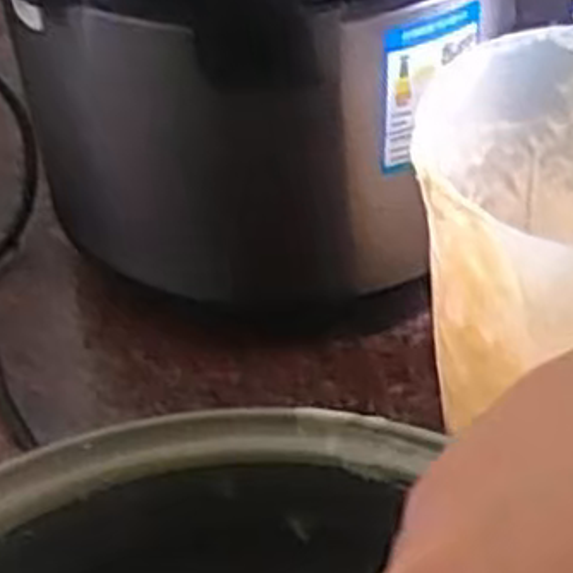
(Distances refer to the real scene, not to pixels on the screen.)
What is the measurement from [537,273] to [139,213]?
19.4cm

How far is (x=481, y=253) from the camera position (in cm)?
40.7

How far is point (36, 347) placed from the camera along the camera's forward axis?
23.04 inches

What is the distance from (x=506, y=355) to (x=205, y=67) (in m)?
0.150

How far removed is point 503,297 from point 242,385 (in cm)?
18.1

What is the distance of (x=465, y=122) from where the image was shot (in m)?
0.471

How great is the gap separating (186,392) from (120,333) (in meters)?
0.047

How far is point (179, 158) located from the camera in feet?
1.645

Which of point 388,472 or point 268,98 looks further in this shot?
point 268,98

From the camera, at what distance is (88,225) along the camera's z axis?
0.555m

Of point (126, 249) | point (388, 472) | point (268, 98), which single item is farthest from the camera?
point (126, 249)

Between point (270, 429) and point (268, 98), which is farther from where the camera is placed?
point (268, 98)

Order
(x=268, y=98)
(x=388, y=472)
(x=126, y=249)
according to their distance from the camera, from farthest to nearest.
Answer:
(x=126, y=249), (x=268, y=98), (x=388, y=472)

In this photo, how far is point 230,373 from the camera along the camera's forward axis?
0.570 metres

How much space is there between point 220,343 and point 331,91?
0.527 ft

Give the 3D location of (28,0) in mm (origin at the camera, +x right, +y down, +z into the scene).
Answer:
(-92, -103, 471)

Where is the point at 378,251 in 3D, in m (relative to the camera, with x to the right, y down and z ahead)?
(0.039, -0.015, 0.530)

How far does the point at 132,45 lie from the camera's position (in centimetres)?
46.5

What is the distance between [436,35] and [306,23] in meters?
0.055

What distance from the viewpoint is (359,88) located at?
18.54 inches

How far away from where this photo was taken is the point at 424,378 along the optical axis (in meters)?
0.552

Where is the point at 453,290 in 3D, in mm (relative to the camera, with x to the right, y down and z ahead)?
(59, 1, 438)

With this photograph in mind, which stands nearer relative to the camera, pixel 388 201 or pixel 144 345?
pixel 388 201
